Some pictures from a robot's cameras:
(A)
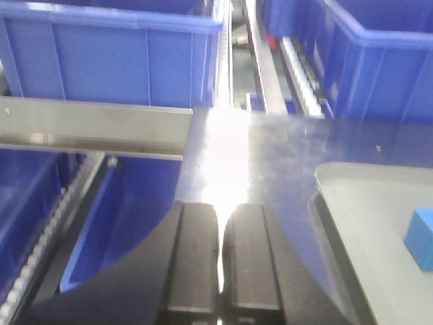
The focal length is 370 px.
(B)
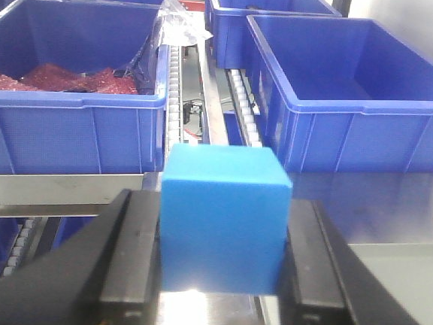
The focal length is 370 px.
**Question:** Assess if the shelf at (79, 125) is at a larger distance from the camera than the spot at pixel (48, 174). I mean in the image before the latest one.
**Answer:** no

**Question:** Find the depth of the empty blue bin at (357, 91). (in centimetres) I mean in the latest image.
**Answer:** The depth is 98.4 cm.

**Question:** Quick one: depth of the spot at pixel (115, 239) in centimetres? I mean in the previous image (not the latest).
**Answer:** Estimated at 110.8 cm.

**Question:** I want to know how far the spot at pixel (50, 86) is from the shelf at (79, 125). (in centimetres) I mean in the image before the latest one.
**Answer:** Best guess: 7.4 cm.

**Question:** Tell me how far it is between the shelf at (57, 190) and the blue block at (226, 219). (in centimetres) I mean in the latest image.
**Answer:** Just about 59.5 cm.

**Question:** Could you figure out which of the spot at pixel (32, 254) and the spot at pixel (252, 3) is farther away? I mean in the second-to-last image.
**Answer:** The spot at pixel (252, 3) is further.

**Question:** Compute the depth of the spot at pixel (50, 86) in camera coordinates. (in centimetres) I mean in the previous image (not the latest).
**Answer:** It's roughly 58.0 cm from the lens.

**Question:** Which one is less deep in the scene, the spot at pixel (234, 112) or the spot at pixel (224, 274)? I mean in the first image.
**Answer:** The spot at pixel (224, 274), by the look of it.

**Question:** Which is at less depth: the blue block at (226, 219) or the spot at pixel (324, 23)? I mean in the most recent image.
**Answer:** The blue block at (226, 219) is closer to the camera.

